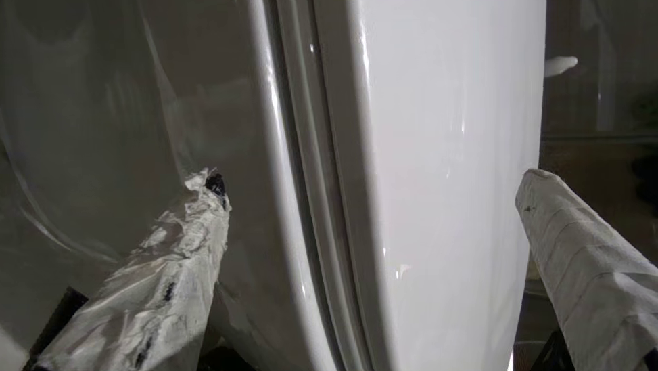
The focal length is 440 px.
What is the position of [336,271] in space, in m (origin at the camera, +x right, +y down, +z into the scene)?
(0.004, 0.040, 0.205)

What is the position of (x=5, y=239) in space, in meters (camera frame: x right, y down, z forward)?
(-0.361, 0.061, 0.489)

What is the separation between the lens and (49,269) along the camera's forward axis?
52.2cm

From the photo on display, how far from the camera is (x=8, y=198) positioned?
0.494 meters

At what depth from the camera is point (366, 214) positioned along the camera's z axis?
0.194 metres

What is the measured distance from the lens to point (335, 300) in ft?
0.701

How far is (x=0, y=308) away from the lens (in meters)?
0.479

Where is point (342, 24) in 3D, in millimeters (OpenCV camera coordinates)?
(5, -59, 165)

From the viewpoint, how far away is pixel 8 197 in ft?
1.619

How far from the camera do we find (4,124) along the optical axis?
0.483 meters

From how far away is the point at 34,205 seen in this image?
510mm

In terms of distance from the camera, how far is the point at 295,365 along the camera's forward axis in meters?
0.237
